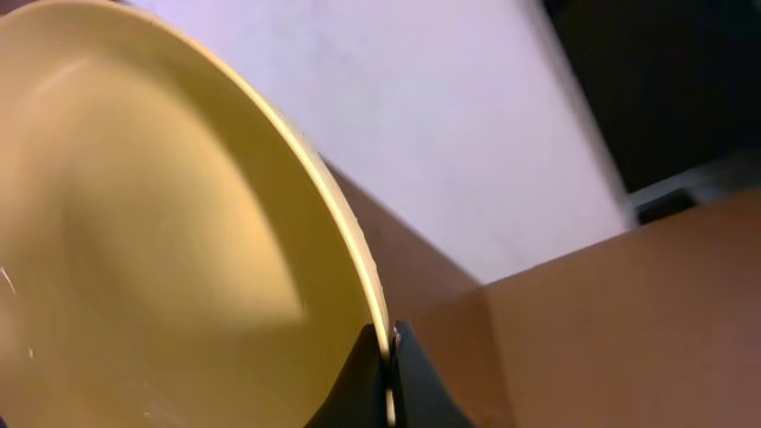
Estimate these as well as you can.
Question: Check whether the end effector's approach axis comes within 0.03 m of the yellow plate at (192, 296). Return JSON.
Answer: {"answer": false}

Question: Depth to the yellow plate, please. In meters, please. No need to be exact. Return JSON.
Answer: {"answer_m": 0.12}

